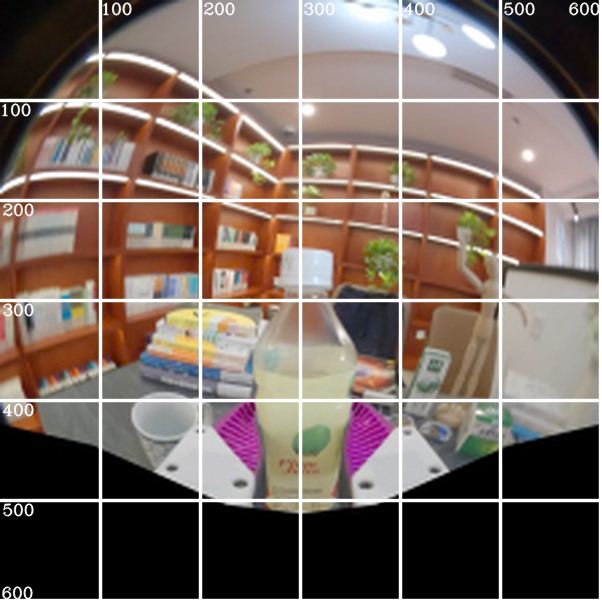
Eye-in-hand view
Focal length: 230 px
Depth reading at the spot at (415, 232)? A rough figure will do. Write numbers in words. two hundred two centimetres
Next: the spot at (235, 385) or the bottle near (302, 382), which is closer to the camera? the bottle near (302, 382)
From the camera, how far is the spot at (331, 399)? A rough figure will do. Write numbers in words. nine centimetres
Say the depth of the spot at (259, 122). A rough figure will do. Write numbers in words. one hundred eighty-three centimetres
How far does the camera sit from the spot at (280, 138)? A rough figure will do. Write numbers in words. two hundred nineteen centimetres
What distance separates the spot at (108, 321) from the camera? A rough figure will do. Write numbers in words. one hundred four centimetres
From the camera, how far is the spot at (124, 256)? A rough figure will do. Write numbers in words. one hundred two centimetres
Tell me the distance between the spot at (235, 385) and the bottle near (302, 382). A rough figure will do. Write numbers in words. thirty-four centimetres
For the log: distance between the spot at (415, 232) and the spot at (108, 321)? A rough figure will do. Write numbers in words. two hundred fifty-eight centimetres
